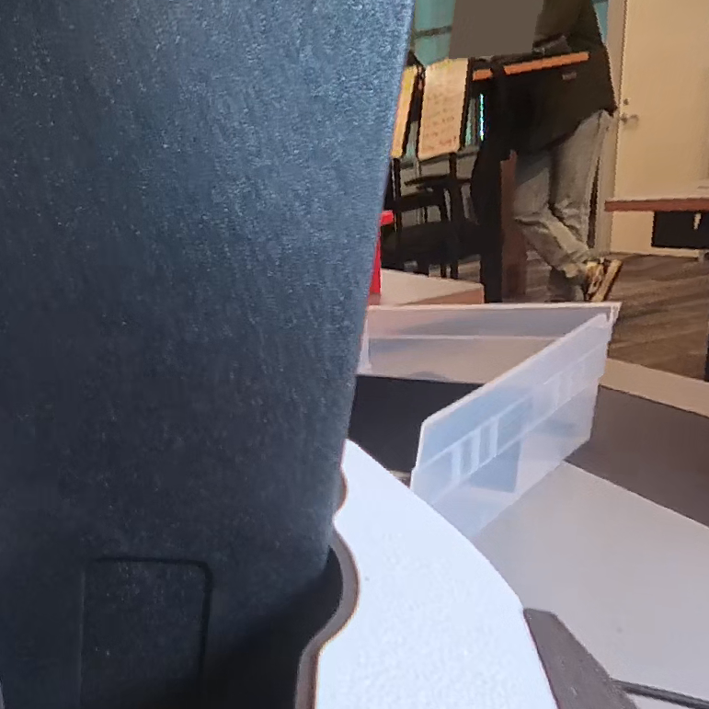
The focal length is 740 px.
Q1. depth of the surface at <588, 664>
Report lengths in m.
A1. approx. 0.1 m

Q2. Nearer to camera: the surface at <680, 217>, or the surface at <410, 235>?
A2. the surface at <680, 217>

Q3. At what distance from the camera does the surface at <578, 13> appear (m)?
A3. approx. 3.9 m

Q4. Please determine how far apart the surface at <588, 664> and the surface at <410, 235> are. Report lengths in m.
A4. approx. 4.1 m

